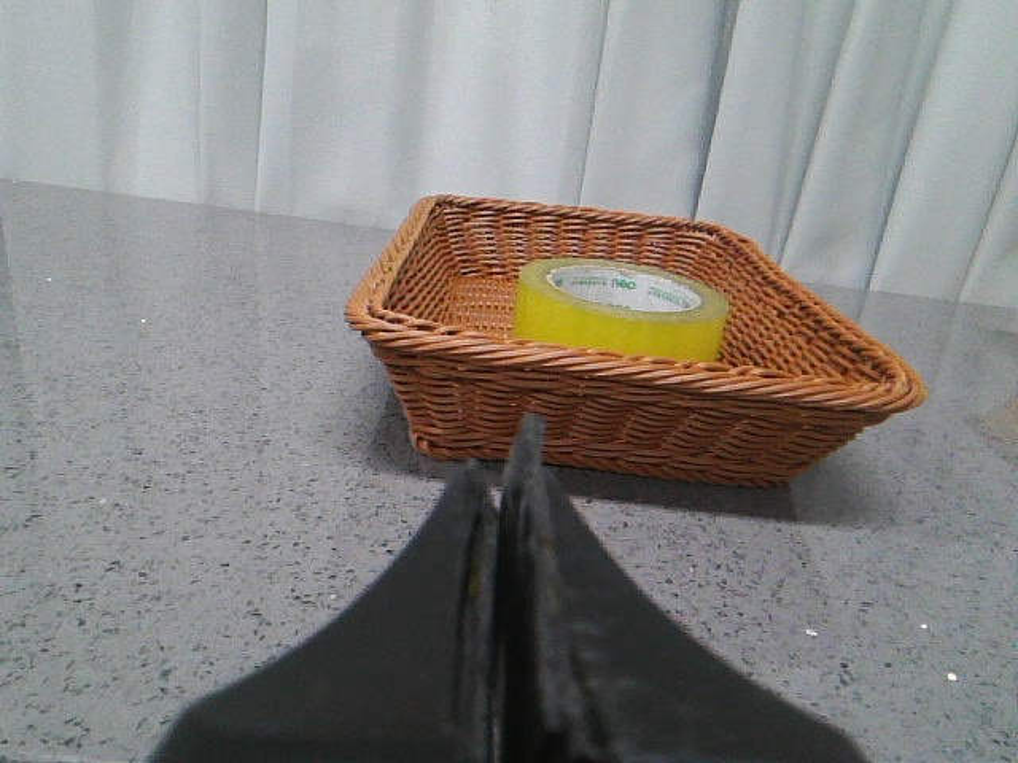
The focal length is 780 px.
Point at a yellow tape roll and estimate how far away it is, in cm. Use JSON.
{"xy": [659, 321], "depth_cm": 36.3}
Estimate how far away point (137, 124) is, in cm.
75.0
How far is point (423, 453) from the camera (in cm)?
34.5
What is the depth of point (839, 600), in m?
0.285
